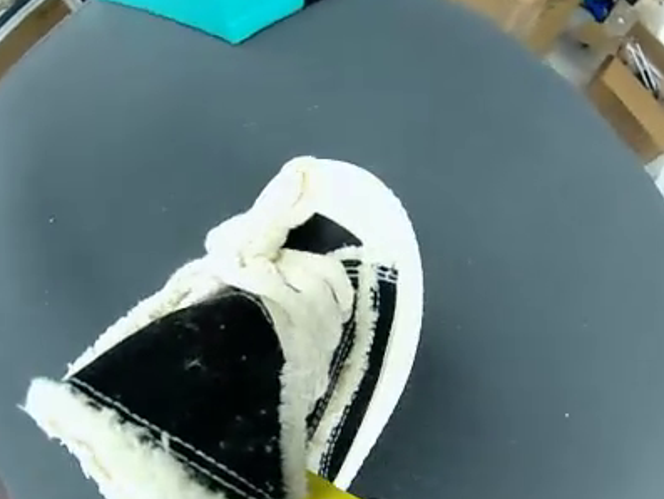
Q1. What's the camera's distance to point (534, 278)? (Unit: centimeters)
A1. 22.0 cm

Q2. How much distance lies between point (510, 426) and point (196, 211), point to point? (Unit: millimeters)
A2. 258 mm

